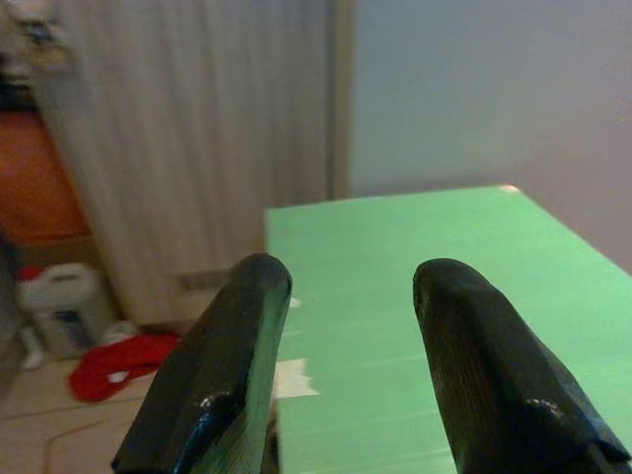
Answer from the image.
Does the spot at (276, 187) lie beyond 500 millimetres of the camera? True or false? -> True.
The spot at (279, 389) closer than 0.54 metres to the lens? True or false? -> True.
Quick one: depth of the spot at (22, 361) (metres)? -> The camera is 0.977 metres from the spot at (22, 361).
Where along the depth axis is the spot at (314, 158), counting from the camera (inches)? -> Depth: 33.7 inches.
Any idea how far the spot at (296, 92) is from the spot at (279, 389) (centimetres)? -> The distance is about 59.0 centimetres.
